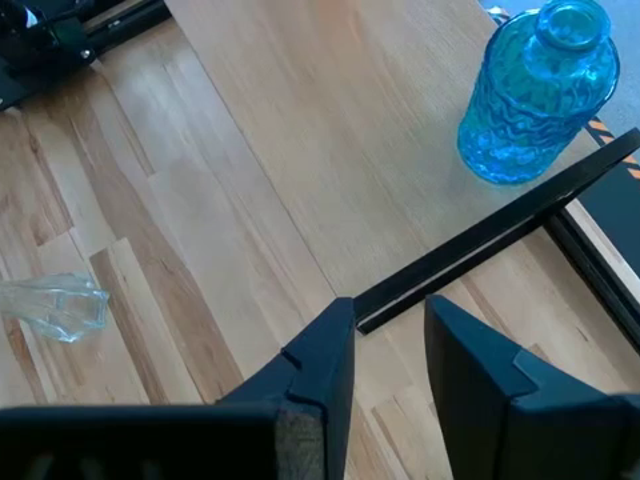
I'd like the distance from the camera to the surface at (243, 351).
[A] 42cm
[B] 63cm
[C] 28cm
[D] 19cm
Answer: A
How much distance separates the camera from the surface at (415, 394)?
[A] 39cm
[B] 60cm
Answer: A
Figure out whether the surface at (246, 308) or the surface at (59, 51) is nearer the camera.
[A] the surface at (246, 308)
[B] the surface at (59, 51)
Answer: A
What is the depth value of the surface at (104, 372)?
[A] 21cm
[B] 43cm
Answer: B
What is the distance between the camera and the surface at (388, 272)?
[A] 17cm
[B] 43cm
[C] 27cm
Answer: C
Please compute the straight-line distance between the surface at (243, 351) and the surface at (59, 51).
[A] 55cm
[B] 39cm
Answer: B
